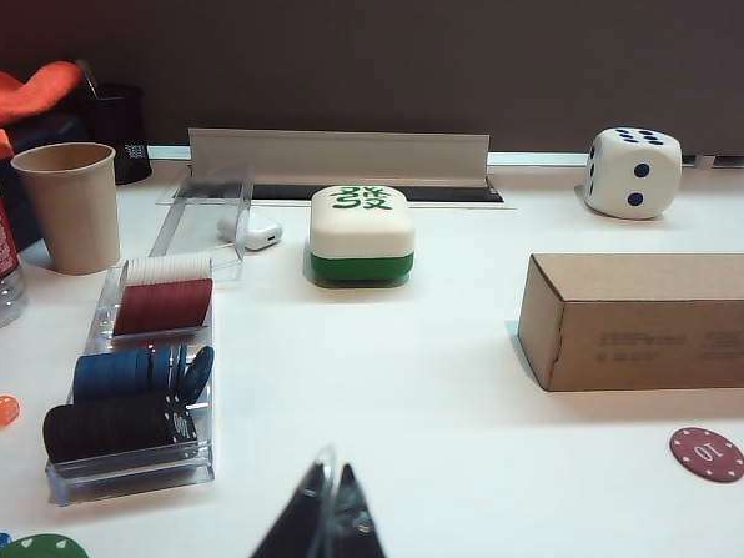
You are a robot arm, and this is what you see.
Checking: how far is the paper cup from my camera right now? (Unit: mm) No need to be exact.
431
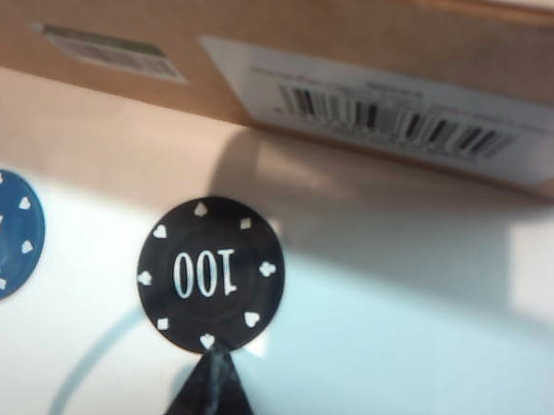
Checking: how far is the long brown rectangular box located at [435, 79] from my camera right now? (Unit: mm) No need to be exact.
55
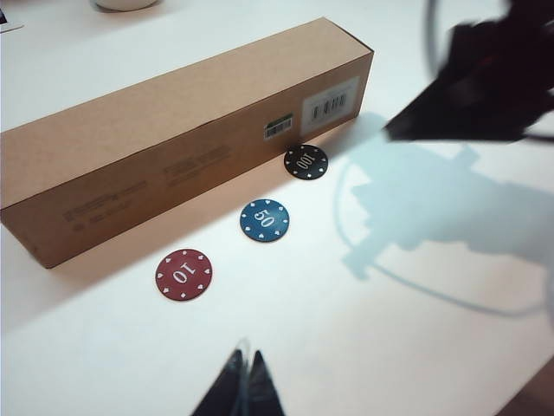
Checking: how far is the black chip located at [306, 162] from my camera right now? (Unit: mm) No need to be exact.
339
